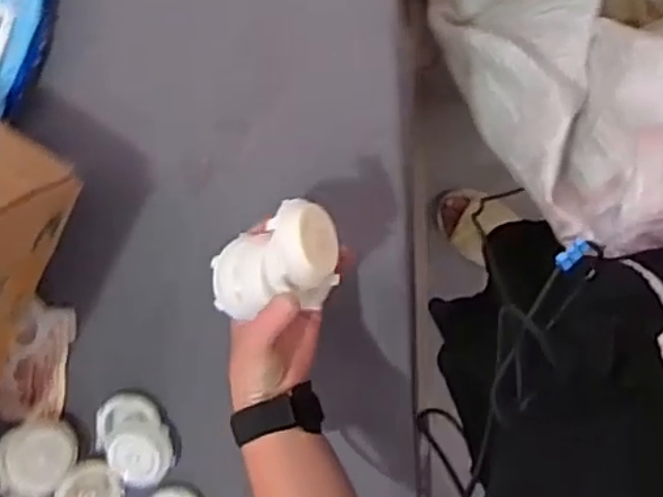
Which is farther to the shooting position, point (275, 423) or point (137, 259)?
point (137, 259)

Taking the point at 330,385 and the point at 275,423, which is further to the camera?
the point at 330,385

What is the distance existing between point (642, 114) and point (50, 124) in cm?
52.2

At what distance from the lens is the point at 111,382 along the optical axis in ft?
2.299

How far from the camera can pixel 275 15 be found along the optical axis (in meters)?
0.609

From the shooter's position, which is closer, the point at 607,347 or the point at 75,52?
the point at 607,347

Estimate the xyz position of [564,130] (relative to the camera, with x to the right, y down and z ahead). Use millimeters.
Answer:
(223, -114, 703)

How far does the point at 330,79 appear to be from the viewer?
0.616 metres

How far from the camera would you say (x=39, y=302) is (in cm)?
68.0

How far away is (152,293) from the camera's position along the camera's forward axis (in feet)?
2.199

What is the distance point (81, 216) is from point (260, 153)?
0.172 m

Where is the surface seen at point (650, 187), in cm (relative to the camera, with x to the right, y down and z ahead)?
(27.6, -5.3, 64.0)

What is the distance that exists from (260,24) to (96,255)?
0.253 m

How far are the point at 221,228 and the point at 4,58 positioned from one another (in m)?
0.234

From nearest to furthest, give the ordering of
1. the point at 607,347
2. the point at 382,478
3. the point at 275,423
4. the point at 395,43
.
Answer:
the point at 607,347 < the point at 275,423 < the point at 395,43 < the point at 382,478

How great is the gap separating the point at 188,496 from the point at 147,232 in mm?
245

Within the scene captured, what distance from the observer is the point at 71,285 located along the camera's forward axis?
0.685 meters

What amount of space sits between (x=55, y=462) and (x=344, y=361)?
0.272m

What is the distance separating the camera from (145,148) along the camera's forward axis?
64.4 cm

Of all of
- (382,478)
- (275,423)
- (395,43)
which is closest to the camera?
(275,423)

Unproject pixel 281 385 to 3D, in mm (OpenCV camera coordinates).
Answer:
(-34, 94, 535)

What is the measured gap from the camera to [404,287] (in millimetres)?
635

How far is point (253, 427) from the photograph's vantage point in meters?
0.535
